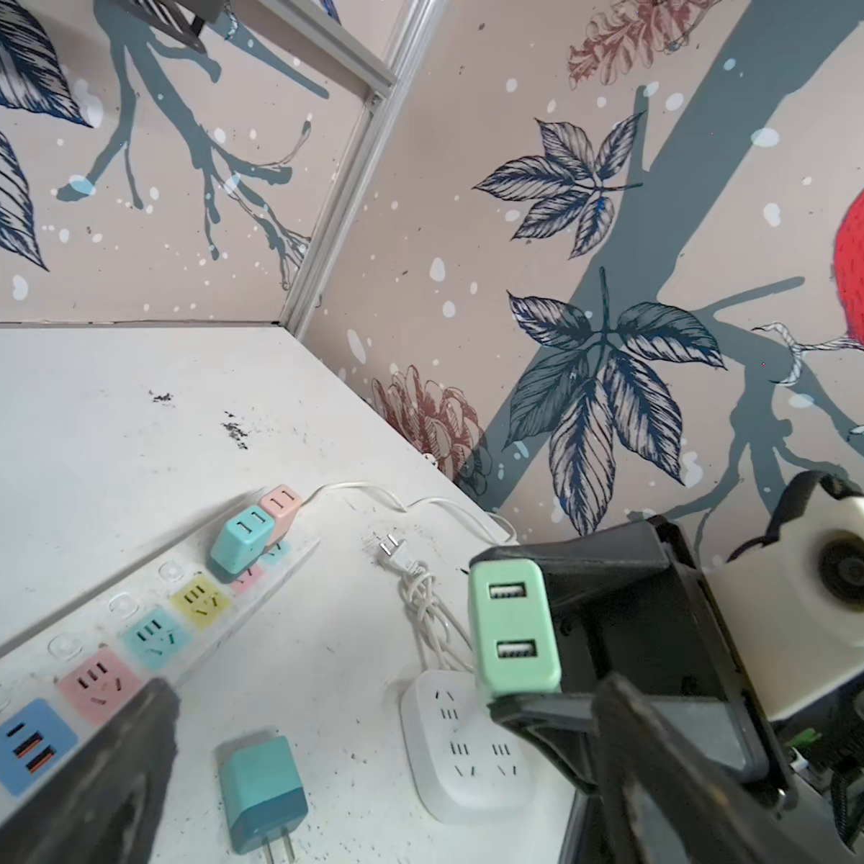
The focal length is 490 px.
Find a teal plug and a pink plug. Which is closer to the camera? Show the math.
Teal plug: pixel (263, 787), depth ≈ 29.5 cm
Pink plug: pixel (281, 502), depth ≈ 42.1 cm
Depths: 29.5 < 42.1
Closer: teal plug
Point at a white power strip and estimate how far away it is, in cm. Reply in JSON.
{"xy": [469, 760], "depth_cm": 37.1}
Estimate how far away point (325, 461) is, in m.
0.636
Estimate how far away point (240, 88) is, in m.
0.629
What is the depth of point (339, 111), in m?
0.757
